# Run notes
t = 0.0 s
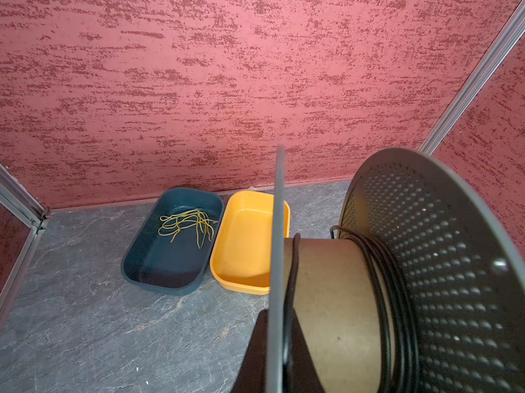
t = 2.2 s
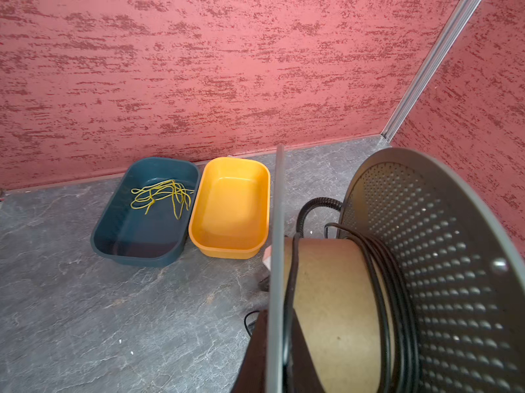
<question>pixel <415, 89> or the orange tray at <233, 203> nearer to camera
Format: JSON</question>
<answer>{"result": "orange tray at <233, 203>"}</answer>
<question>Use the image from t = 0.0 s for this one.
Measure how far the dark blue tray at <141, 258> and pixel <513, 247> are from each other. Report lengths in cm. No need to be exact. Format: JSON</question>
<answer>{"result_cm": 58}</answer>
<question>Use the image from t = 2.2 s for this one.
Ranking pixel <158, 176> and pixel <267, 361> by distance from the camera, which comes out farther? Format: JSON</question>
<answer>{"result": "pixel <158, 176>"}</answer>
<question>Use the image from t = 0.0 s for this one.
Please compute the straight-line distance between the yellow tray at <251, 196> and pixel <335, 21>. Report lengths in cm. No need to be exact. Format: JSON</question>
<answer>{"result_cm": 41}</answer>
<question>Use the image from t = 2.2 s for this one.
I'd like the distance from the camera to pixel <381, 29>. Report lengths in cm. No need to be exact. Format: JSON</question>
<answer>{"result_cm": 54}</answer>
